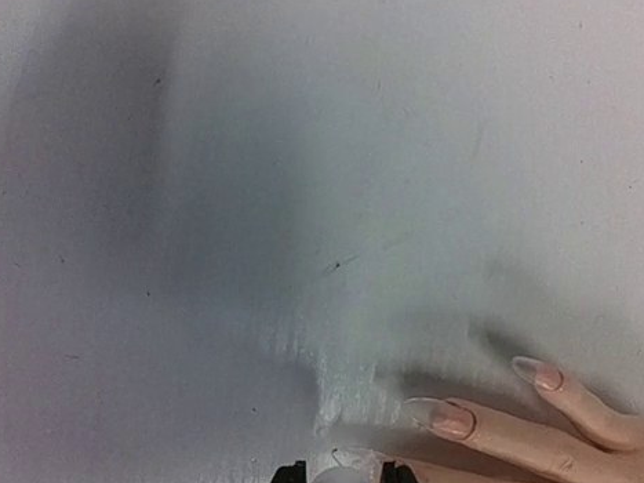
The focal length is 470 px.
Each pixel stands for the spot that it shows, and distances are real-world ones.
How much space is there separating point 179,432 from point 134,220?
6.0 cm

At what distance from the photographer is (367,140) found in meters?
0.141

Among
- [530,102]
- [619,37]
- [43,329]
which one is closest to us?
[43,329]

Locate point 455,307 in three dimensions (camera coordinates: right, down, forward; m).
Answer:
(0.043, 0.021, 0.147)

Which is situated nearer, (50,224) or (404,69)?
(50,224)

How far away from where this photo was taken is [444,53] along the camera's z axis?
5.95 inches

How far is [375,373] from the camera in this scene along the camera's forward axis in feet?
0.453

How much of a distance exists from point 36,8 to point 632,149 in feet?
0.786

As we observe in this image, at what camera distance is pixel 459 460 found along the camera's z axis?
13.2 centimetres

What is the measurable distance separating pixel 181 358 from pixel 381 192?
0.076 m

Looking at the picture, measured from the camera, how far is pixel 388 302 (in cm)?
14.0

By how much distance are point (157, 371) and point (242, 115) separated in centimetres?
7.5

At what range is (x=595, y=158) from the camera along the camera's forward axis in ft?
0.559

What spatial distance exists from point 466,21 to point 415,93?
0.133 feet

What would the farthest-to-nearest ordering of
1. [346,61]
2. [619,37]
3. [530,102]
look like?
[619,37]
[530,102]
[346,61]

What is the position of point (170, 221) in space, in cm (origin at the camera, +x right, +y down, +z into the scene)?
(-4.1, -0.5, 12.3)

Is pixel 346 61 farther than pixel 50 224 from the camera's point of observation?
Yes

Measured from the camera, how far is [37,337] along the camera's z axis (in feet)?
0.364

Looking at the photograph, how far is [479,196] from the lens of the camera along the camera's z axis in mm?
152

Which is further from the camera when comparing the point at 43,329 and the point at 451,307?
the point at 451,307

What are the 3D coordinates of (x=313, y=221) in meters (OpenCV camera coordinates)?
(-0.002, -0.006, 0.135)

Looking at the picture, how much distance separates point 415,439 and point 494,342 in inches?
1.68

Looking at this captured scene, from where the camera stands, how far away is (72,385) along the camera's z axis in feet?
0.370
